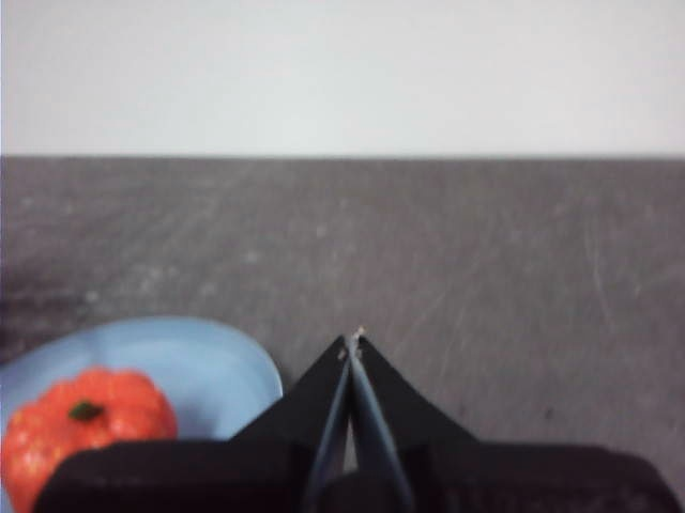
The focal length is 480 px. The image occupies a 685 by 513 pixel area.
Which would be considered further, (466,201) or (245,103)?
(245,103)

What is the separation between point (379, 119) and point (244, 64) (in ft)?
0.72

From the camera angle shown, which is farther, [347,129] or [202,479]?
[347,129]

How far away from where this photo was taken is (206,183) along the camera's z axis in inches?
26.92

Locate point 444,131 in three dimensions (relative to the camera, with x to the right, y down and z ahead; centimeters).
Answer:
(14.7, -19.4, 75.7)

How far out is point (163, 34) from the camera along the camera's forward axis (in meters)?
0.72

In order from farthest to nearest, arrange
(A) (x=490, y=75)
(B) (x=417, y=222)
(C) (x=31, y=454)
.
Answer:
(A) (x=490, y=75) > (B) (x=417, y=222) > (C) (x=31, y=454)

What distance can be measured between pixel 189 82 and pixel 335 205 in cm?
34.8

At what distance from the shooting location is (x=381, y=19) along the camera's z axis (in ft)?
2.26

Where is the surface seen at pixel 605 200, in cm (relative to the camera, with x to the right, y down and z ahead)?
(30.6, -6.6, 58.5)

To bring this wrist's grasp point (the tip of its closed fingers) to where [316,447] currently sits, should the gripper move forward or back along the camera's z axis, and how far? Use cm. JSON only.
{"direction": "back", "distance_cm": 5.5}

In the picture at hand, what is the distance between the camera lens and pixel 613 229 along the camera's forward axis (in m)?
0.52

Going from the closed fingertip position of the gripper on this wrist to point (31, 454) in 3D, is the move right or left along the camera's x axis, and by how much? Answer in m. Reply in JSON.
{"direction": "left", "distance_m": 0.145}

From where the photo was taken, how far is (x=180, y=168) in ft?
2.45

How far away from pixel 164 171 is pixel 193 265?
0.32 m

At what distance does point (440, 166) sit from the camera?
723mm

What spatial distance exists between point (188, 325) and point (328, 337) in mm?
104

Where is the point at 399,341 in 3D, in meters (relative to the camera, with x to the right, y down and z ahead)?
(0.037, 0.066, 0.368)

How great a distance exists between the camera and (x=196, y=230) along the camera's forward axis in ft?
1.80

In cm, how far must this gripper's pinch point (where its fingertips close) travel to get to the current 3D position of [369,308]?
27.5

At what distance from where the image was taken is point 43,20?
2.386ft

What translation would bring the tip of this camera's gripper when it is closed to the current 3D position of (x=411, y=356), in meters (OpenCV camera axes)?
(0.044, 0.048, 0.219)

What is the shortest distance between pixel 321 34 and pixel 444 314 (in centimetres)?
49.8

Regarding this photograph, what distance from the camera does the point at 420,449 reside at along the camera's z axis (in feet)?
0.21

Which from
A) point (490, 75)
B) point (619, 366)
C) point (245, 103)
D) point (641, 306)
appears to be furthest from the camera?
point (245, 103)

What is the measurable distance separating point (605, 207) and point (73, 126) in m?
0.81

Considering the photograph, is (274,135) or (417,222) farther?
(274,135)
